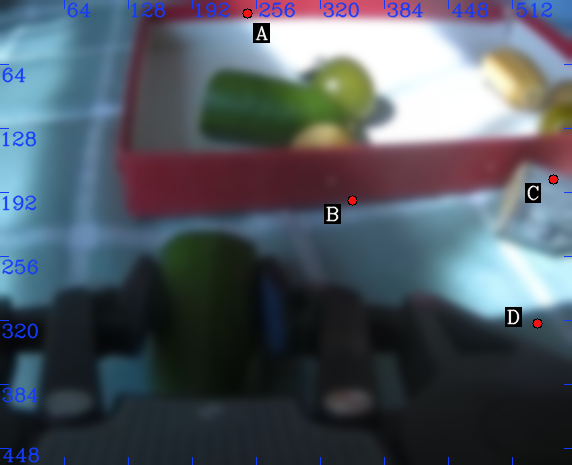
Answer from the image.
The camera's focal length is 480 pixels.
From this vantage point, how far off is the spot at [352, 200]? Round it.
21 centimetres

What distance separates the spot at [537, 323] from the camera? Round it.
17 centimetres

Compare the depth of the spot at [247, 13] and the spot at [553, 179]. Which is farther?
the spot at [247, 13]

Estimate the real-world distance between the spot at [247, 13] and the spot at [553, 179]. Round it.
24 centimetres

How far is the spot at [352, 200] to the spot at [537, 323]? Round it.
10 centimetres

